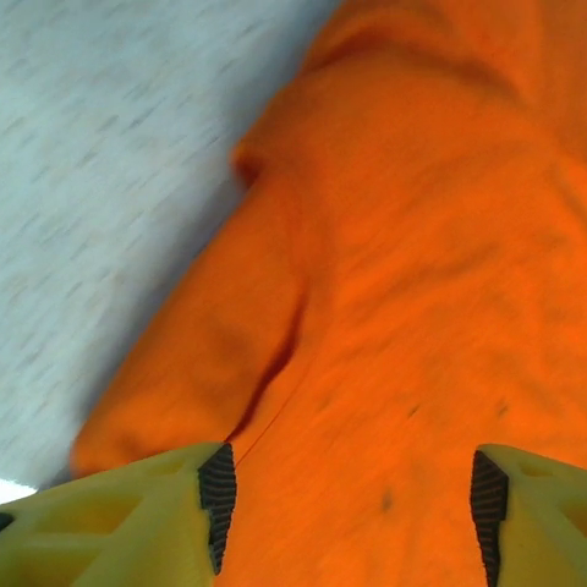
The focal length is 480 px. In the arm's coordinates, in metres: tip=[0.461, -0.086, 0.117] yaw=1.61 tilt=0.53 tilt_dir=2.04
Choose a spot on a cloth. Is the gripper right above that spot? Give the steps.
Cloth: at (439, 275)
Where the gripper would land: (232, 329)
Error right in the picture ≈ 0.094 m
Error up in the picture ≈ 0.009 m
Picture right, in the arm's axes = (cos(yaw), sin(yaw)) = (cos(1.61), sin(1.61)) = (-0.039, 0.999)
Picture up, in the arm's axes = (-sin(yaw), cos(yaw)) = (-0.999, -0.039)
Move = error right × picture right + error up × picture up = 0.094 × (-0.039, 0.999) + 0.009 × (-0.999, -0.039) = (-0.013, 0.094) m
Goal = tip + move = (0.461, -0.086) + (-0.013, 0.094) = (0.448, 0.008) m
Length of the move = √((-0.013)² + 0.094²) = 0.095 m
Lined up (within 0.02 m)? 0.095 ≥ 0.02, so no
